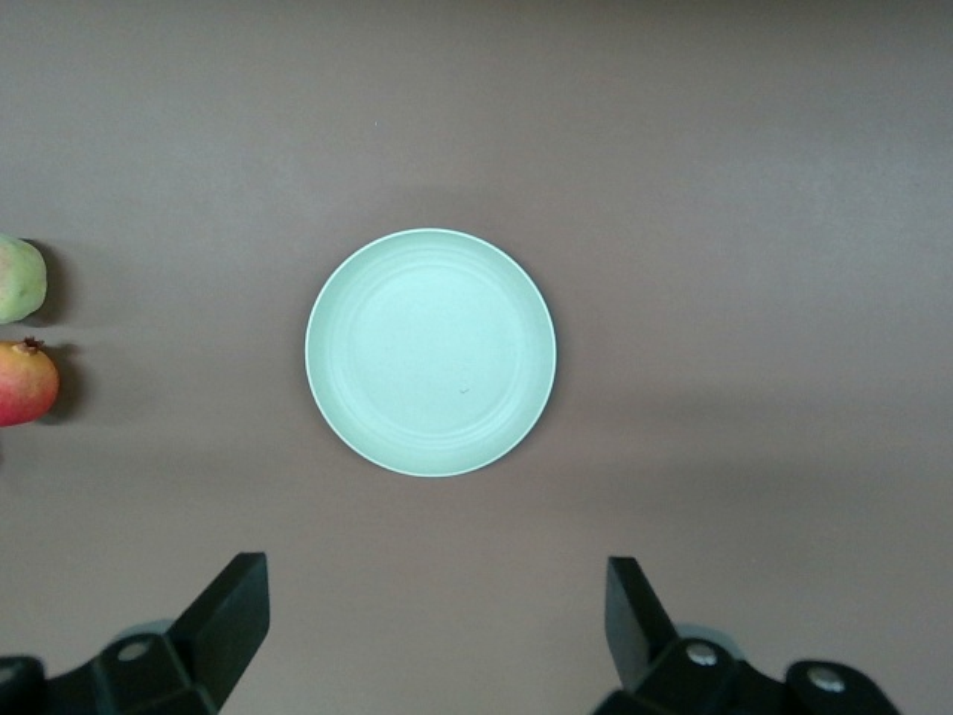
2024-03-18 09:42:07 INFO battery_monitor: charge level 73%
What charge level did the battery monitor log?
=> 73%
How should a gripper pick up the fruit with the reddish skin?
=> Close gently around its sides so the skin isn't bruised or split.
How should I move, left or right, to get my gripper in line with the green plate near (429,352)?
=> left
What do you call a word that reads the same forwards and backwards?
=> A palindrome
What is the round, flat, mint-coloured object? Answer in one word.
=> Plate
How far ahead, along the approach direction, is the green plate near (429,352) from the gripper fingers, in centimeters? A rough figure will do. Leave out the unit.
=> 38
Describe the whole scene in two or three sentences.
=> An empty pale green plate sits on a plain greyish-brown surface. At the left edge, a light green fruit and a red and yellow pomegranate are partly in view. The two black fingers of a gripper reach in from the bottom.
